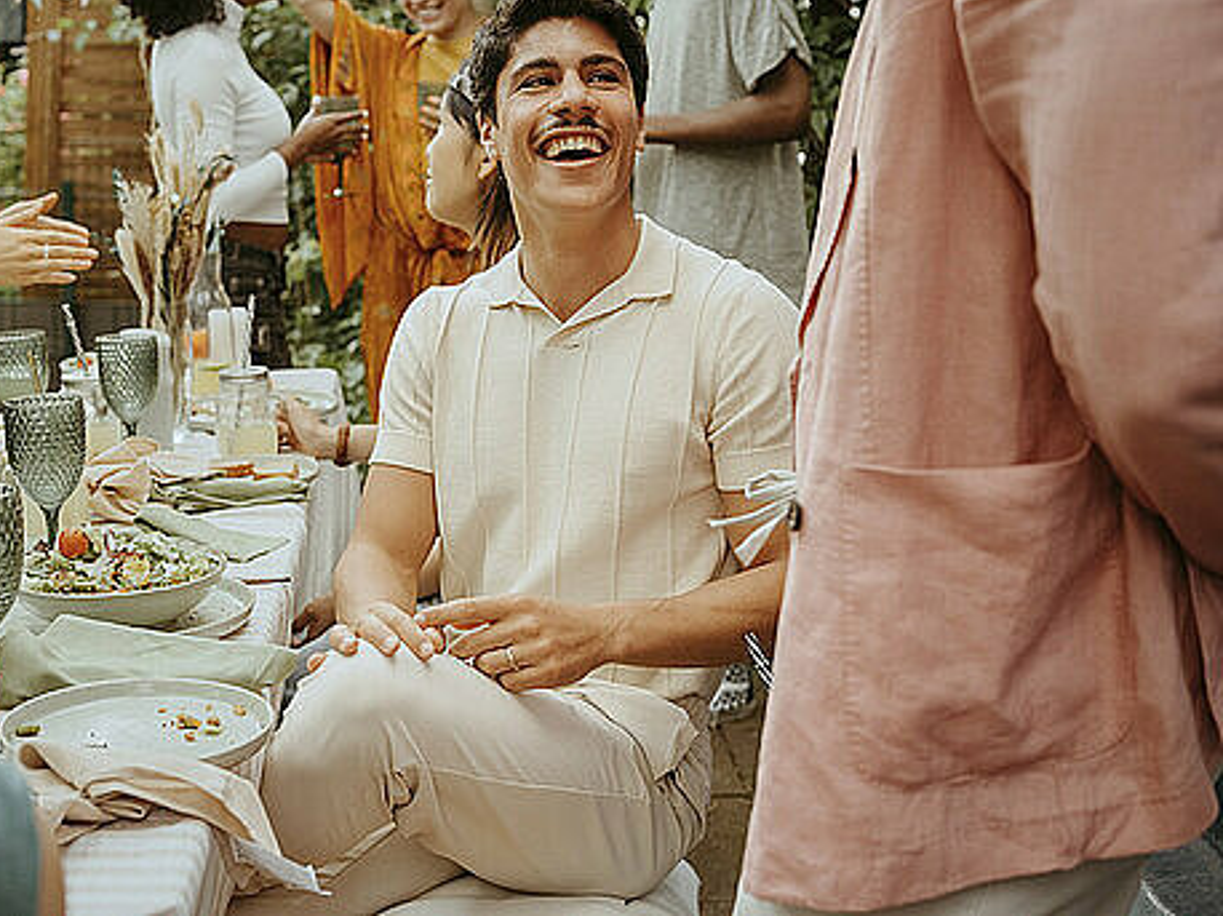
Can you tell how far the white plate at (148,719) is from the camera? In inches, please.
Its depth is about 73.7 inches.
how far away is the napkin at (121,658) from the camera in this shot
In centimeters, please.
It's 197.7 centimeters away.
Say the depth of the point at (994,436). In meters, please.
About 1.571 meters.
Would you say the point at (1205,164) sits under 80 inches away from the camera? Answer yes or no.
yes
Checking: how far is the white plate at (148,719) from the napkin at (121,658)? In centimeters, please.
Roughly 11.6 centimeters.
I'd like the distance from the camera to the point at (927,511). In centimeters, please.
157.4 centimeters, roughly.
